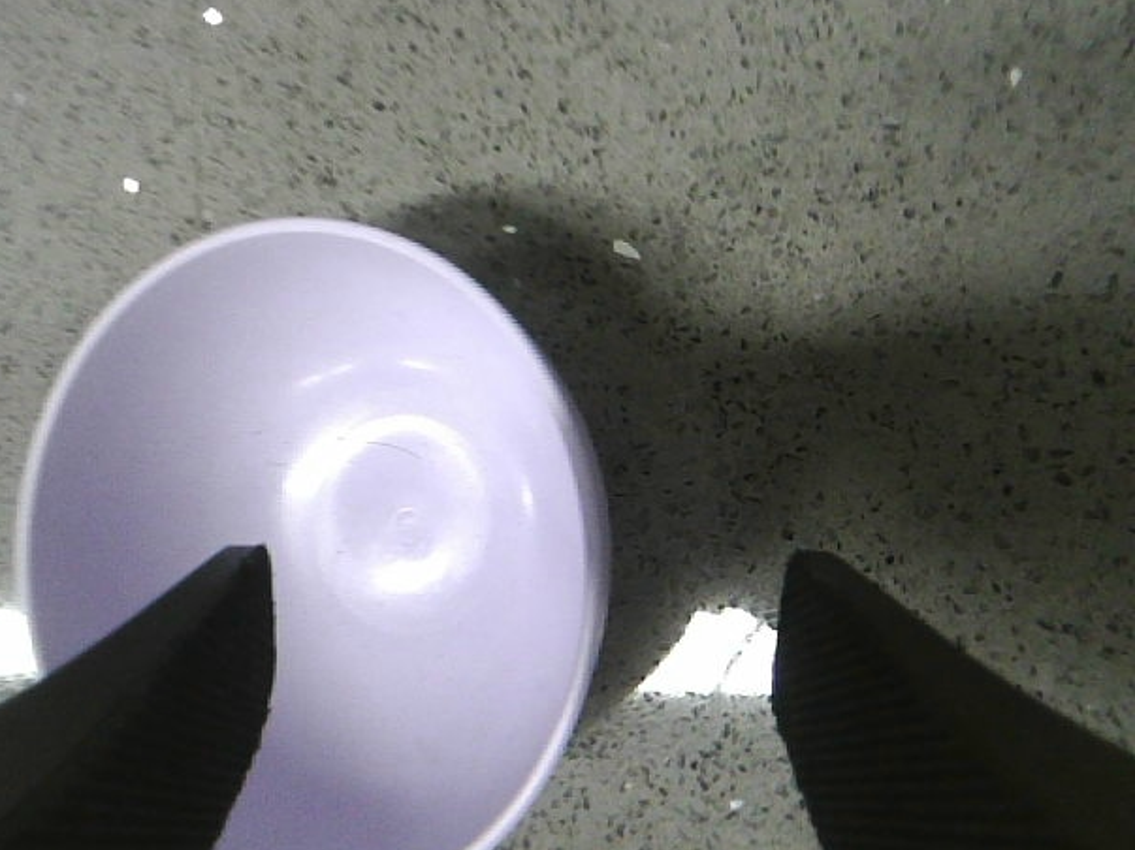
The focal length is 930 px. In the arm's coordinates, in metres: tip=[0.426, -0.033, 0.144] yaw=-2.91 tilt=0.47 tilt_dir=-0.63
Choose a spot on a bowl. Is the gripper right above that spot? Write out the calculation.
Bowl: at (309, 390)
Spot straight below the gripper: (591, 570)
Error right in the image ≈ -0.078 m
Error up in the image ≈ 0.027 m
Image right, in the arm's axes = (cos(yaw), sin(yaw)) = (cos(-2.91), sin(-2.91)) = (-0.973, -0.230)
Image up, in the arm's axes = (-sin(yaw), cos(yaw)) = (0.230, -0.973)
Move = error right × image right + error up × image up = -0.078 × (-0.973, -0.230) + 0.027 × (0.230, -0.973) = (0.082, -0.008) m
New position = tip + move = (0.426, -0.033) + (0.082, -0.008) = (0.508, -0.041) m
Length of the move = √(0.082² + (-0.008)²) = 0.082 m
Lined up (within 0.02 m)? 0.082 ≥ 0.02, so no
